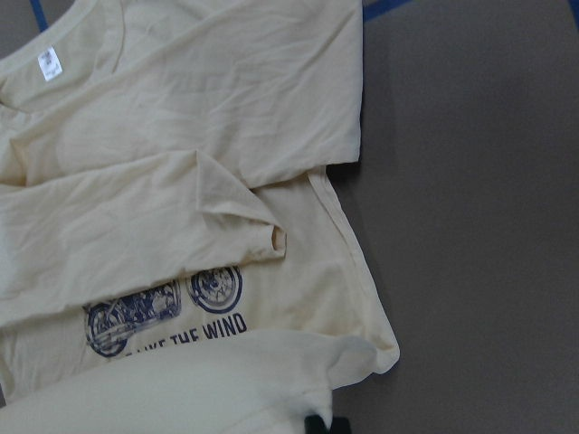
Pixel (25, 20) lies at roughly 39.1 cm from the camera.
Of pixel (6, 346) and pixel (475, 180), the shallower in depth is pixel (475, 180).
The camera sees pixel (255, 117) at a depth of 32.8 cm.
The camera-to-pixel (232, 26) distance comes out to 32.4 cm.
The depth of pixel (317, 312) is 32.6 cm.
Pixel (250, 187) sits 33.6 cm from the camera.
